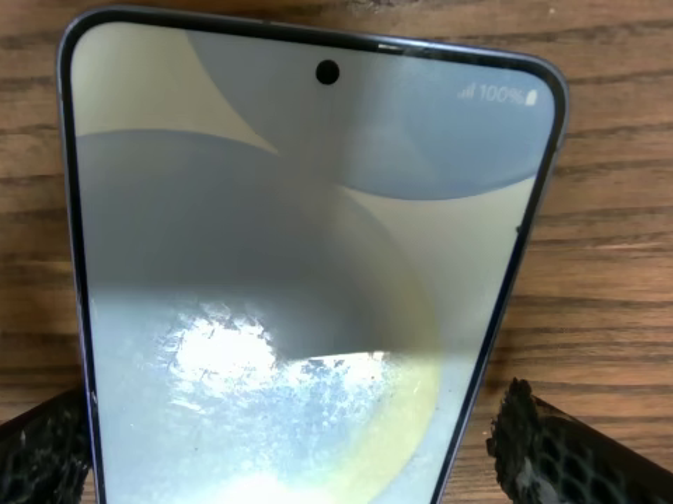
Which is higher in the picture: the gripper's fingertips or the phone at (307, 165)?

The phone at (307, 165)

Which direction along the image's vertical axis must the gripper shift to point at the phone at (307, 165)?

Up

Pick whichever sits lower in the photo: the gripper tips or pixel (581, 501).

Pixel (581, 501)

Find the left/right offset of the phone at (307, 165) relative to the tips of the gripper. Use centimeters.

Right: 0.2cm

